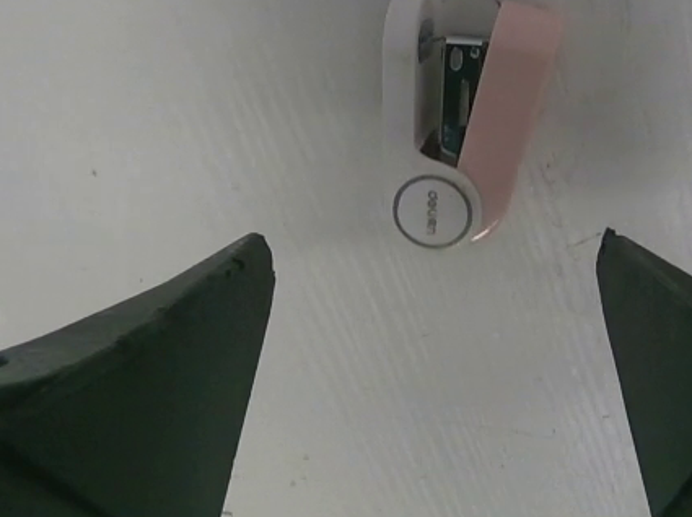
Input: Along the gripper's pointing direction, how far is the fingertip plane from the stapler seen at (468, 111) (centimeters)? Roughly is fine.
Output: 3 cm.
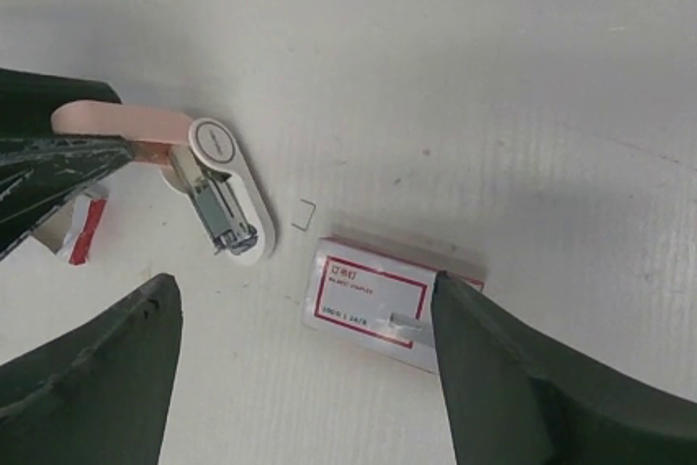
Input: Along the gripper's pointing direction, how far is the fingertip plane from the stapler seen at (216, 194) (centimeters)? Roughly is fine.
Output: 10 cm.
